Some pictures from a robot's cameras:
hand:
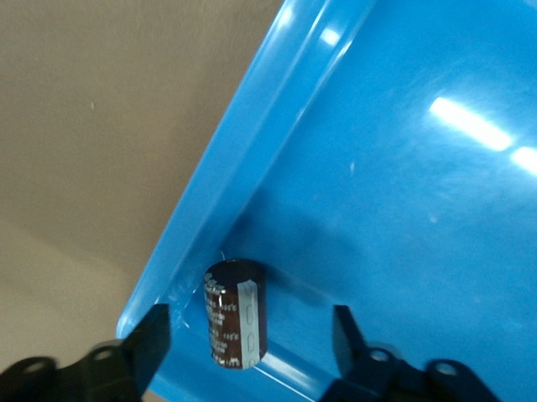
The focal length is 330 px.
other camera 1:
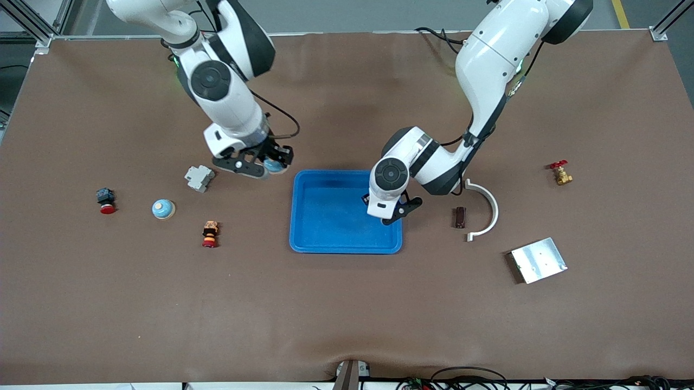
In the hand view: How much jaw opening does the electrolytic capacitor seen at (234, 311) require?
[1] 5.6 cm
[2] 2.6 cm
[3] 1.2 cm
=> [2]
